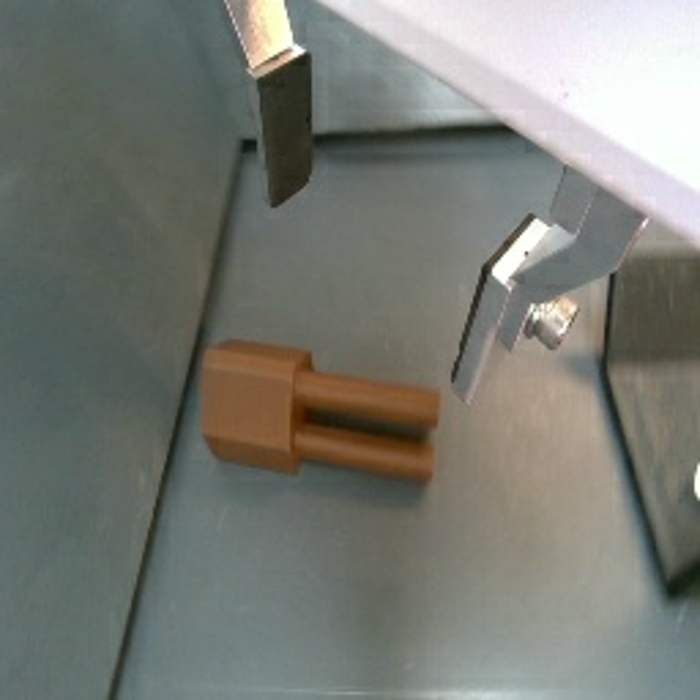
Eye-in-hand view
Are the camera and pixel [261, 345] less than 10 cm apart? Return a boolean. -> False
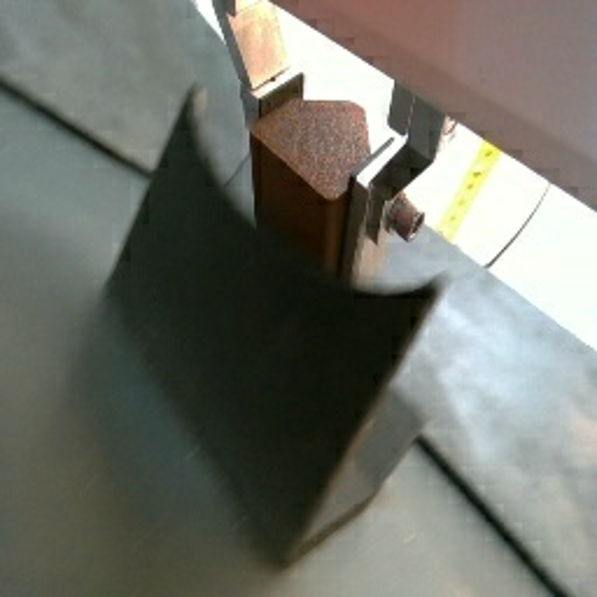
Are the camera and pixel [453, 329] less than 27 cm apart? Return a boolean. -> False
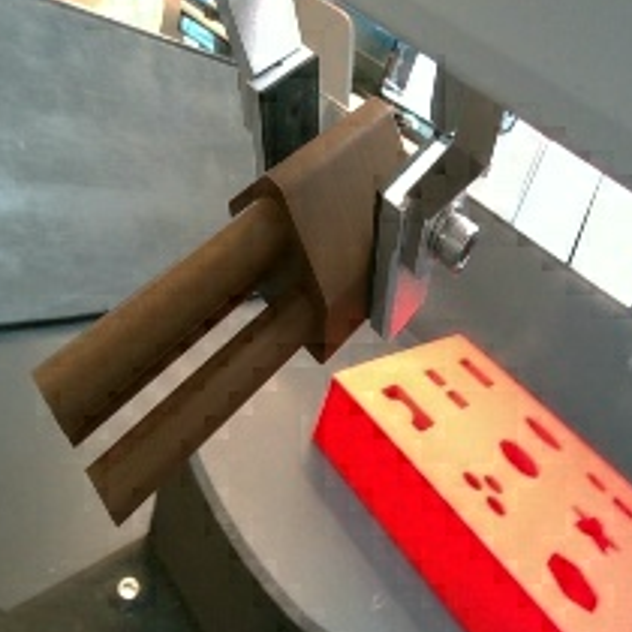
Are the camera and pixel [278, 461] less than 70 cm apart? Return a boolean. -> True
